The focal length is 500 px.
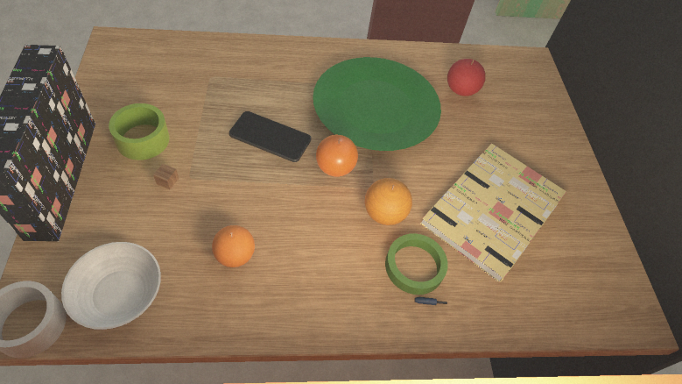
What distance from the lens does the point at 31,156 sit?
2.284 ft

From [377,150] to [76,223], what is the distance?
53.8cm

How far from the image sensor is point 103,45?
105.3 centimetres

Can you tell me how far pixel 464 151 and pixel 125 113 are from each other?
2.127 ft

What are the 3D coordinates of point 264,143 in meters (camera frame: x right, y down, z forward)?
(-0.144, -0.092, 0.935)

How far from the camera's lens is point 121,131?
2.985 ft

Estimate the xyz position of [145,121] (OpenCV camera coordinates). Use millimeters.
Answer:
(-371, -134, 935)

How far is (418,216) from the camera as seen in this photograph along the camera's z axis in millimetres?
888

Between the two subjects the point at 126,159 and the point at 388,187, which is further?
the point at 126,159

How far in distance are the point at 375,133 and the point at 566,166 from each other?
15.24 inches

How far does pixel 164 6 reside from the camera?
2.297 m

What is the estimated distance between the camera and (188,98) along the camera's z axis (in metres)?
0.991

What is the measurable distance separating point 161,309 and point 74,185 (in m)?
0.282

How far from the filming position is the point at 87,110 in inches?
34.96

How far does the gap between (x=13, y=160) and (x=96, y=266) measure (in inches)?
7.74

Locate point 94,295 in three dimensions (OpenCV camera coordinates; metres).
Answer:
(-0.370, 0.156, 0.742)

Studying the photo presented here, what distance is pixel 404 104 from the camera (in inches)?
40.82

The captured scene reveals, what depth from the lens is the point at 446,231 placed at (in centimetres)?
85.5

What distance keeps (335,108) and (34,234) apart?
57.7 centimetres
